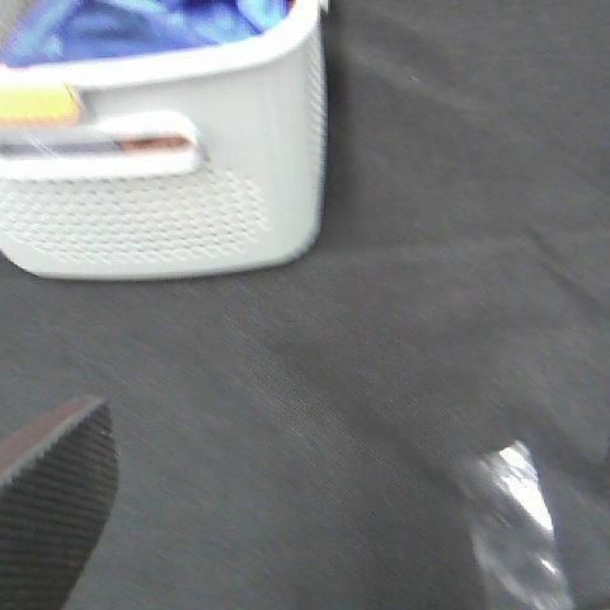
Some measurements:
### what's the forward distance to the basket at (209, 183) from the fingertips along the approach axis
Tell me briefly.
26.6 cm more.

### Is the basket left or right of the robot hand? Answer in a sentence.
I'm going with left.

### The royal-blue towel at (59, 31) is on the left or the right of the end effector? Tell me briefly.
Left, judging by the image.

